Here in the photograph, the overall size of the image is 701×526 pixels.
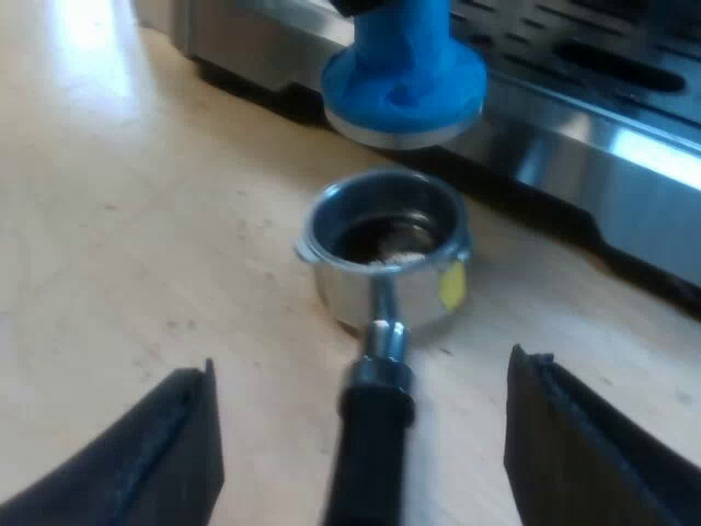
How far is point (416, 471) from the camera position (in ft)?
0.71

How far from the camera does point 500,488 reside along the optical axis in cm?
21.3

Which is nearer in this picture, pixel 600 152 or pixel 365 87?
pixel 365 87

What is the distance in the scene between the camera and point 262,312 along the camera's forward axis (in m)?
0.26

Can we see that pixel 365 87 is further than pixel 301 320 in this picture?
No

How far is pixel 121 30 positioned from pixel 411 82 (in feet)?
0.91

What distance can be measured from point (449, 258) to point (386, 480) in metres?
0.07

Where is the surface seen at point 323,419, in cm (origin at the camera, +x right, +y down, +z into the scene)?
(-1.2, 4.9, 22.8)

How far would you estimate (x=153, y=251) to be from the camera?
0.28 m

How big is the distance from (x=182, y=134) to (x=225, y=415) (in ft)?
0.54

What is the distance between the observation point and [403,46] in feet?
0.60

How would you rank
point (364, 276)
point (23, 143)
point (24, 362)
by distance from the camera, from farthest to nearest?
point (23, 143), point (24, 362), point (364, 276)

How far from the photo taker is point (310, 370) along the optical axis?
24.1 centimetres

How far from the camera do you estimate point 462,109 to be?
0.19 m

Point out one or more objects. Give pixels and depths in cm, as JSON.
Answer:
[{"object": "handle", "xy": [369, 449], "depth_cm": 19.4}, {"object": "yellow sticker", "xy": [452, 284], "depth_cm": 23.0}, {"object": "machine", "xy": [613, 119], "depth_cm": 25.1}, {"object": "holder", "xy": [385, 235], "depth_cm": 26.0}]

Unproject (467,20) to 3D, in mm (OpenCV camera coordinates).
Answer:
(47, -113, 299)

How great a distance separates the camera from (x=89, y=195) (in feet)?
0.99
